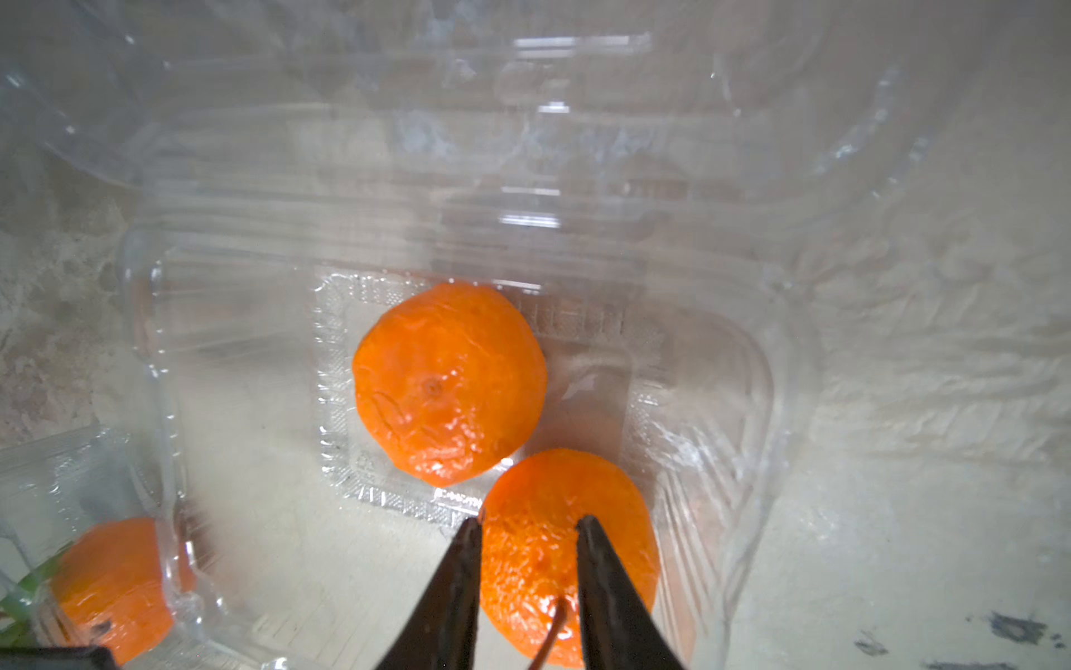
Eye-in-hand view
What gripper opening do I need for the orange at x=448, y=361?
Probably around 5.6 centimetres.
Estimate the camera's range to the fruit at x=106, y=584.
About 17.7 centimetres.
